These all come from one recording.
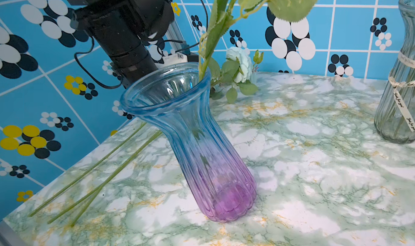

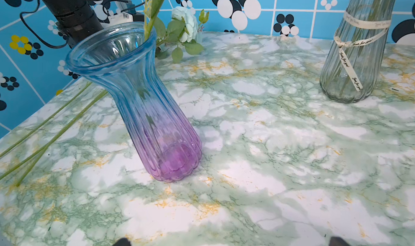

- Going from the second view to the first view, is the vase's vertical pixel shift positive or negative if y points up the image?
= negative
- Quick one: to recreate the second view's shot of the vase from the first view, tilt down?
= yes
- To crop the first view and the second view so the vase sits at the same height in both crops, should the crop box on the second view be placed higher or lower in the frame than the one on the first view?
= higher
